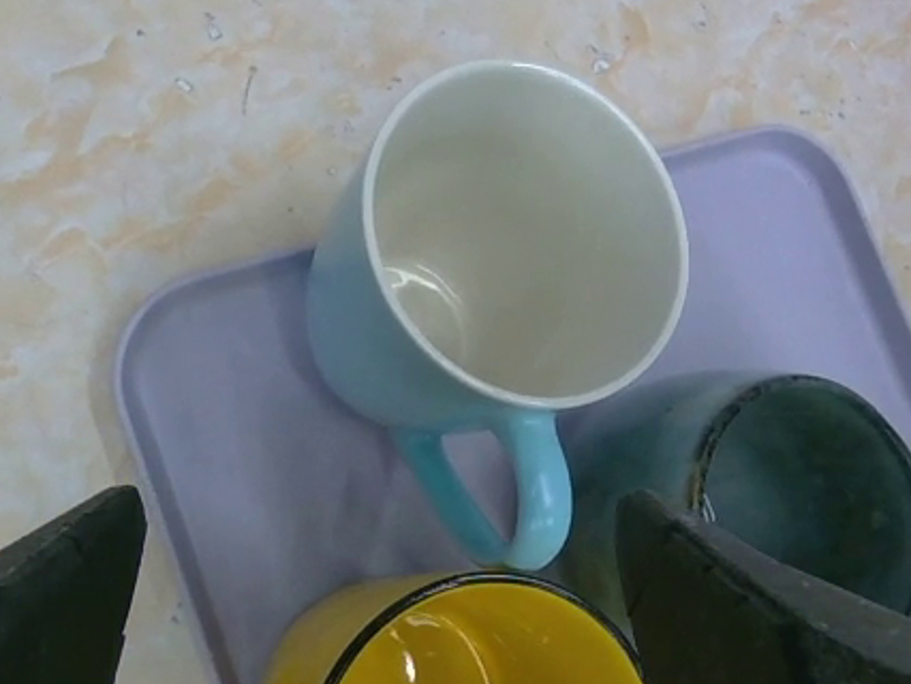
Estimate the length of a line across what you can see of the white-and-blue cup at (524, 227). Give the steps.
Physical size ~ 11.3 cm
Edge pixels: (405, 461), (596, 90)
Size in the image = sqrt((596 - 405)**2 + (461 - 90)**2) = 417 px
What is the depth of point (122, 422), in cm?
25.1
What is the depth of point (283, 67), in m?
0.294
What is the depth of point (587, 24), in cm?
33.7
